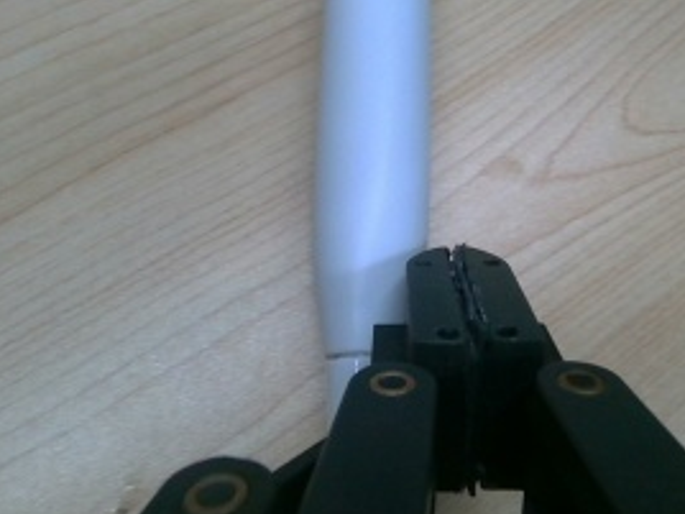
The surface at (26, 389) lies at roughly 116 mm from the camera.
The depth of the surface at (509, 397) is 76 mm.
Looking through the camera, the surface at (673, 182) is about 133 mm away.
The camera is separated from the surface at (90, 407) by 115 mm.
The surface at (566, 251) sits 127 mm from the camera.
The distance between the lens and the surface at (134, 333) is 120 mm.
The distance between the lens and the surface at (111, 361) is 118 mm.
